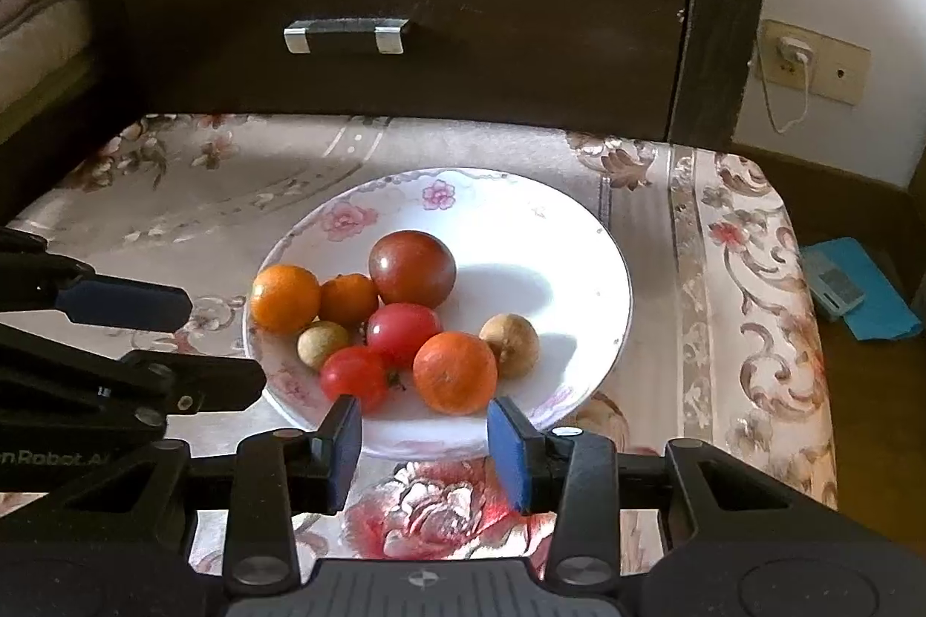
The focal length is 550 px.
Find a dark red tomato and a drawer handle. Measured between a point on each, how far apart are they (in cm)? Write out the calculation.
Dark red tomato: at (396, 330), depth ≈ 24.3 cm
Drawer handle: at (342, 35), depth ≈ 35.4 cm
Gap in the image plane ≈ 19.6 cm
Depth gap = 35.4 − 24.3 = 11.1 cm
Straight-line distance = √(gap in the image plane² + depth gap²) = √(19.6² + 11.1²) = 22.5 cm
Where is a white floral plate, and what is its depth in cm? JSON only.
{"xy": [528, 249], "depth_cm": 29.5}
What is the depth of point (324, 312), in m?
0.258
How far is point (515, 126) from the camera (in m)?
0.379
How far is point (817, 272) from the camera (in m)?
0.648
